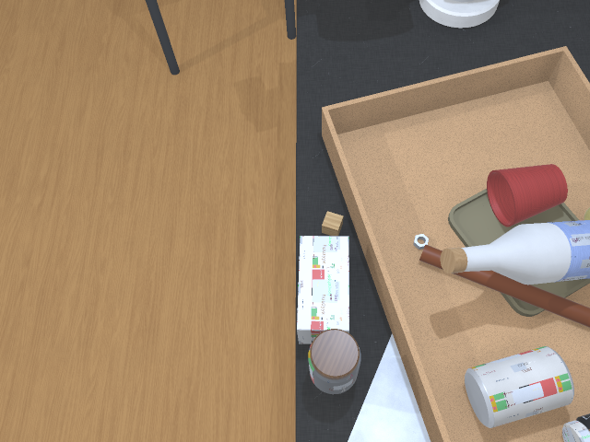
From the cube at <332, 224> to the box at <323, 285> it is 12.2 centimetres.
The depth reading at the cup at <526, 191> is 80.7 centimetres.
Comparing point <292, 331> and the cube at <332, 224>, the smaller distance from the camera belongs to the cube at <332, 224>.
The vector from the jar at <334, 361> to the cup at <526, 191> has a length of 35.7 centimetres.
